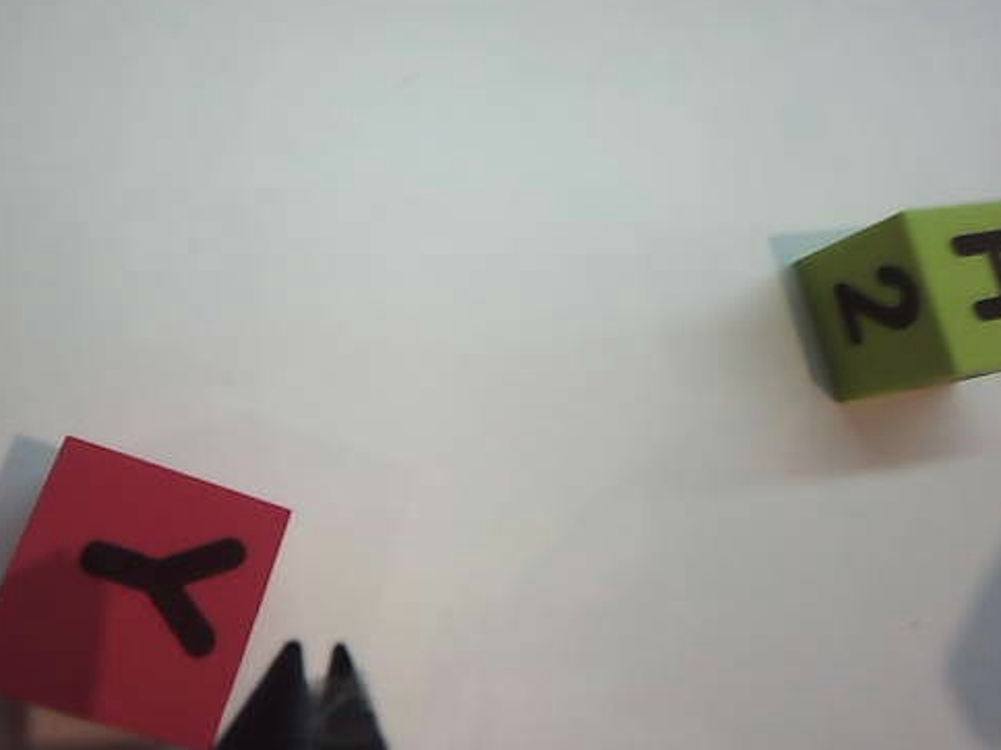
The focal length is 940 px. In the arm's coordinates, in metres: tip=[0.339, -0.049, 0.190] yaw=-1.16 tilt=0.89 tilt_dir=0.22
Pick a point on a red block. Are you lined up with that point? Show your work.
Red block: at (123, 614)
Going straight down, the gripper lands at: (231, 669)
Gap right in the image ~ -0.023 m
Gap up in the image ~ 0.010 m
Image right, in the arm's axes = (cos(yaw), sin(yaw)) = (cos(-1.16), sin(-1.16)) = (0.399, -0.917)
Image up, in the arm's axes = (-sin(yaw), cos(yaw)) = (0.917, 0.399)
Move = gap right * image right + gap up * image up = -0.023 * (0.399, -0.917) + 0.010 * (0.917, 0.399) = (0.000, 0.025) m
New position = tip + move = (0.339, -0.049) + (0.000, 0.025) = (0.339, -0.024) m
Distance to move = sqrt(0.000**2 + 0.025**2) = 0.025 m
Lined up (within 0.02 m)? 0.025 >= 0.02, so no
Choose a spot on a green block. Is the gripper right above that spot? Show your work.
Green block: at (927, 298)
Going straight down, the gripper lands at: (231, 669)
Gap right in the image ~ 0.189 m
Gap up in the image ~ 0.104 m
Image right, in the arm's axes = (cos(yaw), sin(yaw)) = (cos(-1.16), sin(-1.16)) = (0.399, -0.917)
Image up, in the arm's axes = (-sin(yaw), cos(yaw)) = (0.917, 0.399)
Move = gap right * image right + gap up * image up = 0.189 * (0.399, -0.917) + 0.104 * (0.917, 0.399) = (0.171, -0.132) m
New position = tip + move = (0.339, -0.049) + (0.171, -0.132) = (0.510, -0.181) m
Distance to move = sqrt(0.171**2 + (-0.132)**2) = 0.216 m
Lined up (within 0.02 m)? 0.216 >= 0.02, so no
